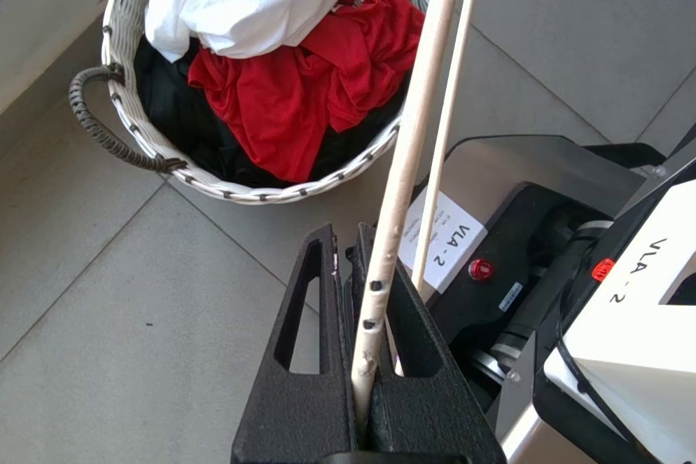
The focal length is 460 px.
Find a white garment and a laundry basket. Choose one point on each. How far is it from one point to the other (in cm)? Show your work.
White garment: at (242, 26), depth ≈ 42.6 cm
Laundry basket: at (161, 158), depth ≈ 46.6 cm
Difference across the image ≈ 14.4 cm
Depth difference = 46.6 - 42.6 = 4.0 cm
Distance = √(difference across the image² + depth difference²) = √(14.4² + 4.0²) = 14.9 cm
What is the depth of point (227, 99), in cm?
48.9
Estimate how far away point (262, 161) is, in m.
0.514
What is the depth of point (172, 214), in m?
0.797
